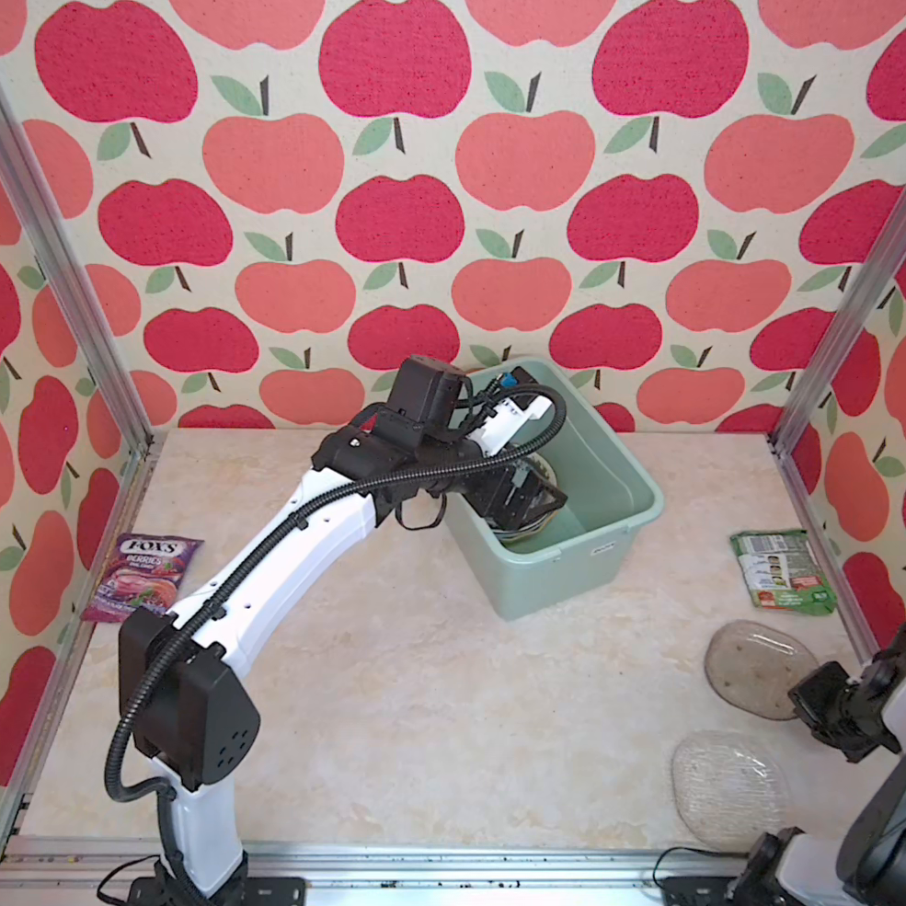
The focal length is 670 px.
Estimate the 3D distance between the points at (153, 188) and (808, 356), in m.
1.060
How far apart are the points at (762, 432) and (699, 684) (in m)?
0.568
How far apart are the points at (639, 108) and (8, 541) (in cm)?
99.9
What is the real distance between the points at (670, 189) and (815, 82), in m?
0.196
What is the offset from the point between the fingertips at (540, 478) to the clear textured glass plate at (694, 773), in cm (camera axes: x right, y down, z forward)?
21.0, 37.0, 8.5
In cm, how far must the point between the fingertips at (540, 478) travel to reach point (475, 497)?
10.3
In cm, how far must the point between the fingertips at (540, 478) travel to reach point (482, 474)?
10.9
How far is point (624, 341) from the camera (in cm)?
112.8
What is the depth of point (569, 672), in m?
0.945
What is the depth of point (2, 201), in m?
0.896
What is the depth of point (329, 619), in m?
0.999
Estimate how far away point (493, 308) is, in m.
1.085
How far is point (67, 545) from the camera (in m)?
1.046
